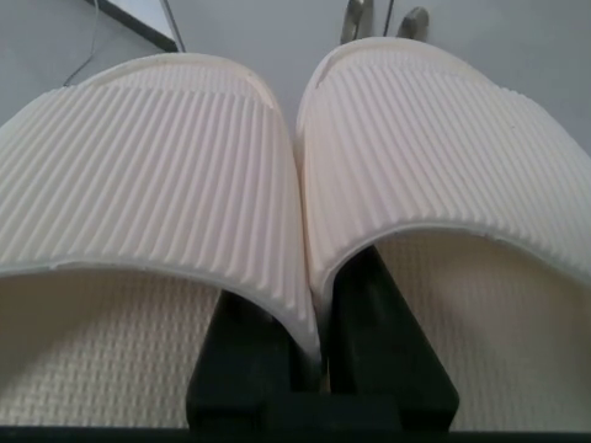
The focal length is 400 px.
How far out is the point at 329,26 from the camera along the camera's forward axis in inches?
12.69

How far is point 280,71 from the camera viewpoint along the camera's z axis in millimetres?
415

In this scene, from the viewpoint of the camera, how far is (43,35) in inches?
49.19

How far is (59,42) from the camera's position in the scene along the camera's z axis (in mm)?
1232
